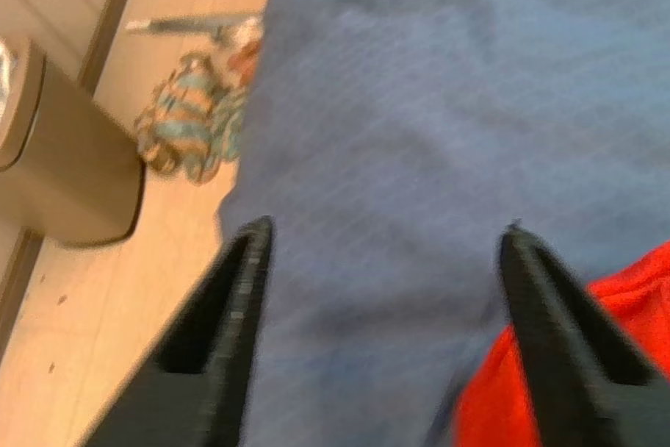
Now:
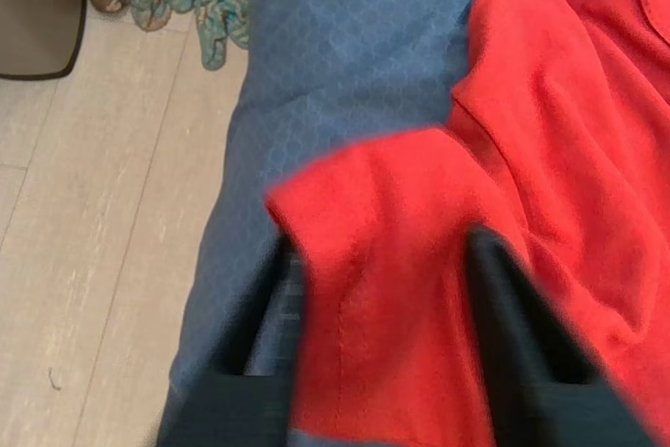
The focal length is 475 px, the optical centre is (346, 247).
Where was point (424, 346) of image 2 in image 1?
out of view
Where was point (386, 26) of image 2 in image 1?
[325, 416]
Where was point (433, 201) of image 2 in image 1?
out of view
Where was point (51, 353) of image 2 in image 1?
out of view
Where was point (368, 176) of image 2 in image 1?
out of view
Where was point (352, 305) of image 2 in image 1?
out of view
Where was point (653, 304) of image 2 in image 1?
out of view
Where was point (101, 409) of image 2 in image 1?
out of view
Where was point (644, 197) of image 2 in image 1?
out of view
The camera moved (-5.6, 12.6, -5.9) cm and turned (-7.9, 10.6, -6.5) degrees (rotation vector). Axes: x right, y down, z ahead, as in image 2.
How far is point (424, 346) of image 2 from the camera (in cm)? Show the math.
In image 1: out of view, so can't triangulate
Depth ≈ 13.5 cm
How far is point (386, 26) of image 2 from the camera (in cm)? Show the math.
In image 1: (325, 416)
Lens distortion: small
Corrected for the turn = (325, 416) rotated by (7.9, -10.6, 6.5) degrees = (222, 341)
Disparity in y = 341 − 26 = 315 px
Pixels from centre = 341 − 247 = 94 px
Depth = (focal length × move down − pixels from centre × move ahead) ÷ disparity = (475 × 12.6 − 94 × (-5.9)) ÷ 315 = (5985 − (-554.6)) ÷ 315 = 6539.6 ÷ 315 = 20.8 cm
